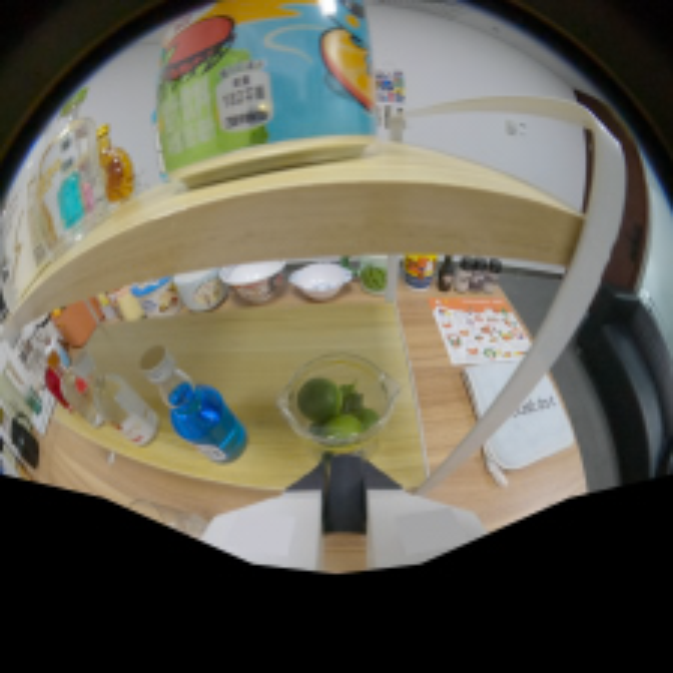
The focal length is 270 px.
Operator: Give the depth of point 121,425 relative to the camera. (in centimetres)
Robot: The depth is 14.3 centimetres.
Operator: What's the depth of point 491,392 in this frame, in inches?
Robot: Looks like 13.6 inches.
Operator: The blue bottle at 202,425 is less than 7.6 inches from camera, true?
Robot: yep
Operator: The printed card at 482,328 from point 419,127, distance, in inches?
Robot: Around 63.7 inches.
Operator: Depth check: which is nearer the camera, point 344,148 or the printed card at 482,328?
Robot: Point 344,148 is closer to the camera.
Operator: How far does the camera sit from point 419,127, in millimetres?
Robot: 1251 millimetres, roughly.
